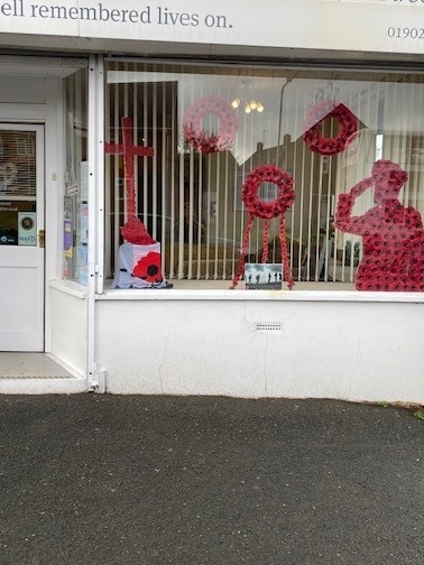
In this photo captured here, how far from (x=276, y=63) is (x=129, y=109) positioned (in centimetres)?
128

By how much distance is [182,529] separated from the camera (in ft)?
8.64

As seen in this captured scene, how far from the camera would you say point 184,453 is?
11.0ft

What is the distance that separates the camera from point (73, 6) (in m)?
3.42

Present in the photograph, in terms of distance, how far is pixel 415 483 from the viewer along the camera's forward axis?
10.1 ft

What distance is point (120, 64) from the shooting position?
159 inches

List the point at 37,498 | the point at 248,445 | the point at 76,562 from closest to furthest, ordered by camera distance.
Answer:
the point at 76,562 < the point at 37,498 < the point at 248,445

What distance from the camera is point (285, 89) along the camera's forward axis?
14.6 ft

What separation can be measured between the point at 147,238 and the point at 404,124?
2448 millimetres

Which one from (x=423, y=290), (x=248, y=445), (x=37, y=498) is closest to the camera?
(x=37, y=498)

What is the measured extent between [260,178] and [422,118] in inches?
57.3

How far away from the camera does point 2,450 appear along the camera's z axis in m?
3.38

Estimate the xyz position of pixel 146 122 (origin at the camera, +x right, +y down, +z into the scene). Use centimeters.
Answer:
(-57, -139, 452)

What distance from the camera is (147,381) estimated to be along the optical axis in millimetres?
4187

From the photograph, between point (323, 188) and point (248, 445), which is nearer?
point (248, 445)

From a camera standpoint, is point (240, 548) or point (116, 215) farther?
point (116, 215)

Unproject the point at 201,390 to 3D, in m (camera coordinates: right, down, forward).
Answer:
(-0.08, 0.86, 4.21)

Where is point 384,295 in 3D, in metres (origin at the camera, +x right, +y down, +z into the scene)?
(1.39, 0.10, 4.19)

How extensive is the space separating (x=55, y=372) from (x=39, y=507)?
64.4 inches

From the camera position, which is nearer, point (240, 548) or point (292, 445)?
point (240, 548)

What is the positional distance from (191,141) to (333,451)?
2.86m

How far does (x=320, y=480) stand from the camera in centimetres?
309

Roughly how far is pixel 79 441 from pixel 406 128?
361 centimetres
